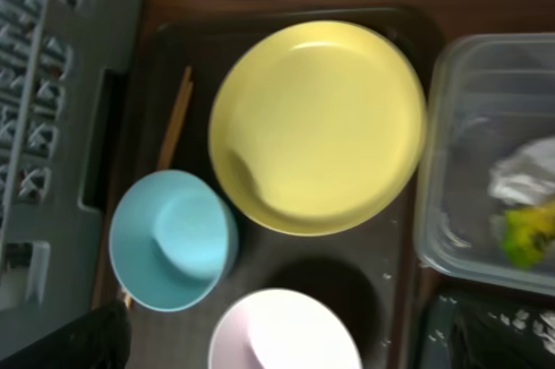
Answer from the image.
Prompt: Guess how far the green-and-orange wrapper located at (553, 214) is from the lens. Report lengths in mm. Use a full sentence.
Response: The green-and-orange wrapper located at (553, 214) lies at roughly 233 millimeters from the camera.

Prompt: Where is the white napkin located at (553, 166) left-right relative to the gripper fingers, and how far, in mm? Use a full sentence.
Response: The left-right offset of the white napkin located at (553, 166) with respect to the end effector is 179 millimeters right.

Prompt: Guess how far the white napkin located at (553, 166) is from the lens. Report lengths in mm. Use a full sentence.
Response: The depth of the white napkin located at (553, 166) is 244 millimeters.

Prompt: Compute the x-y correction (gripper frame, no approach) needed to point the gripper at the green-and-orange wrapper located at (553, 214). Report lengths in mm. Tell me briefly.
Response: Move the gripper 171 millimeters right and 35 millimeters down.

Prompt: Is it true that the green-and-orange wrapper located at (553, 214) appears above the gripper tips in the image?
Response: Yes.

